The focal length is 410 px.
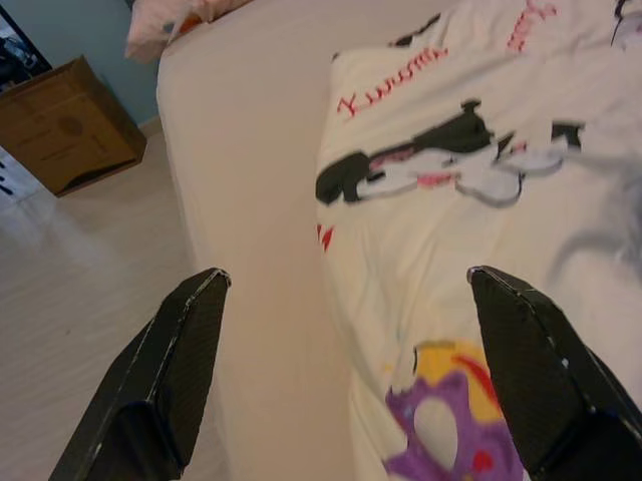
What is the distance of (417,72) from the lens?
491 mm

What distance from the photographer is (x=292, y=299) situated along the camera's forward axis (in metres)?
0.44

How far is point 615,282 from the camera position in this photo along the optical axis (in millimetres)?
181

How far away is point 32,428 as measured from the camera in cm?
98.2

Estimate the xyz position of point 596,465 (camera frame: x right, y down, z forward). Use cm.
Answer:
(4.3, 3.7, 6.6)

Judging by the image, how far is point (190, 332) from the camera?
0.08 metres

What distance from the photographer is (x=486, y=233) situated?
0.23m

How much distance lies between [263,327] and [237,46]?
0.76 m

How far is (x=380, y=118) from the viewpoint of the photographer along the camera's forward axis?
467 mm

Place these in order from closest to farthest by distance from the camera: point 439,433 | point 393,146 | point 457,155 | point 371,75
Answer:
point 439,433 < point 457,155 < point 393,146 < point 371,75

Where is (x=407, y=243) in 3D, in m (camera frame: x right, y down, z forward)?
(0.049, 0.001, 0.259)

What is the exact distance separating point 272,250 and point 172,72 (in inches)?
27.46

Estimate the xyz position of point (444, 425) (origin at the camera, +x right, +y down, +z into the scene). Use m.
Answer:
(0.051, 0.083, 0.182)

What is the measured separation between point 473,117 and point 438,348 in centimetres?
30.7

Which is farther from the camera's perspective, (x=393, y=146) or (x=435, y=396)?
(x=393, y=146)

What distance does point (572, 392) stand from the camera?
68 millimetres

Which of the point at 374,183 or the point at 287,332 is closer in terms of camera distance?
the point at 374,183

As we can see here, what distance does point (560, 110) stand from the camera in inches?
14.28

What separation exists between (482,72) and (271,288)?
0.36m

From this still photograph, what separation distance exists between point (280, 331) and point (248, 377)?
0.182 feet

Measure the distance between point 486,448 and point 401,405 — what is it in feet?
0.19

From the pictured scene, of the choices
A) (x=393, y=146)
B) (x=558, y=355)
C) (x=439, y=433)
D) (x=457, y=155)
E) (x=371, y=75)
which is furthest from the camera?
(x=371, y=75)

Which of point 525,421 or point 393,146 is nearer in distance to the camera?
point 525,421
